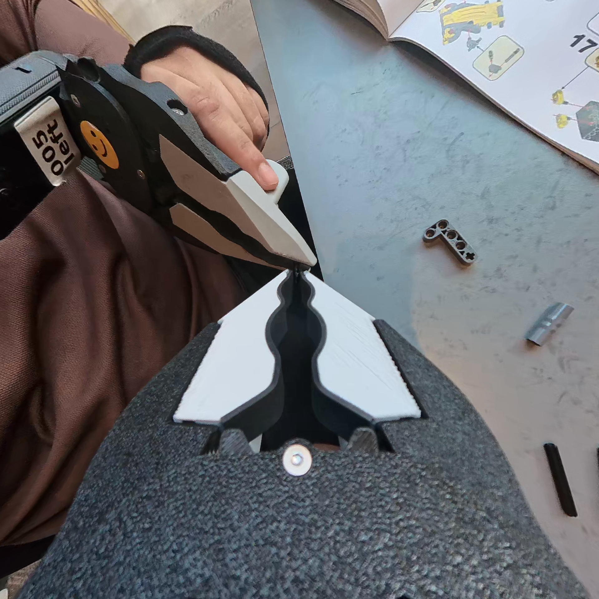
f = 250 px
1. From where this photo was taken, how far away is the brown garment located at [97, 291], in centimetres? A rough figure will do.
19 cm
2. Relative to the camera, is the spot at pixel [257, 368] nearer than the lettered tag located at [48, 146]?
yes
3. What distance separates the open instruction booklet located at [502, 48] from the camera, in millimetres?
149 mm
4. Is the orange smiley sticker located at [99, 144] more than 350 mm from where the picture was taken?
no
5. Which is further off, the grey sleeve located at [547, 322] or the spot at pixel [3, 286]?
the spot at pixel [3, 286]
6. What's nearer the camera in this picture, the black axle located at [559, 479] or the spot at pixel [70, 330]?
the black axle located at [559, 479]
